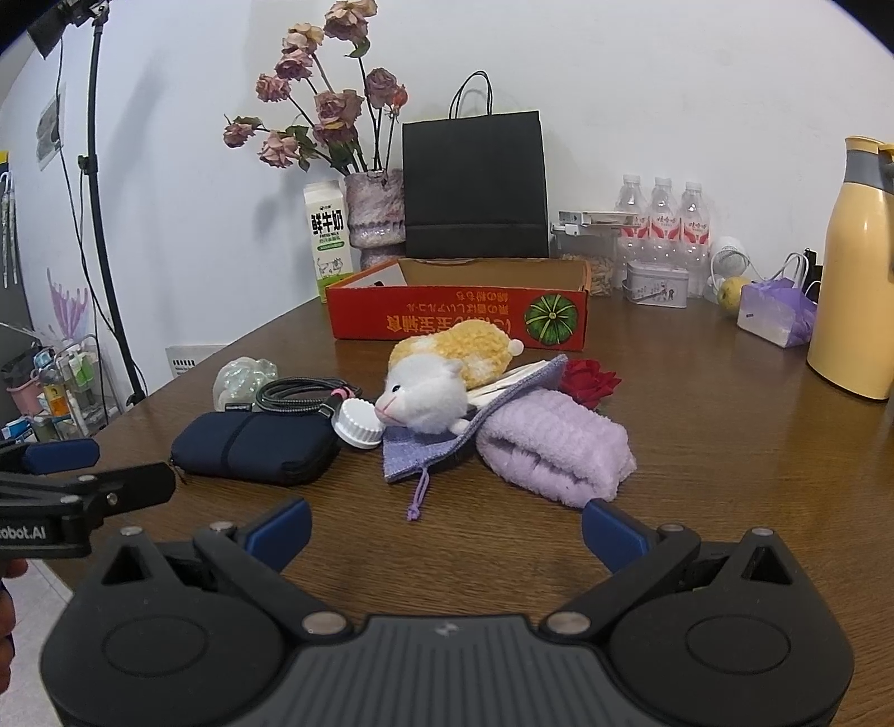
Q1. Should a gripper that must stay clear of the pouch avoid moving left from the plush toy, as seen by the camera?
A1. Yes.

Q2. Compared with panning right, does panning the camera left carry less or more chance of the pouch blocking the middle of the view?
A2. More.

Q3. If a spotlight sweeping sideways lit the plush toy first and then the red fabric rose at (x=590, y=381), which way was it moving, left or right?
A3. Right.

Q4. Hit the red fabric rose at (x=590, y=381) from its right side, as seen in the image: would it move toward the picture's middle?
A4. Yes.

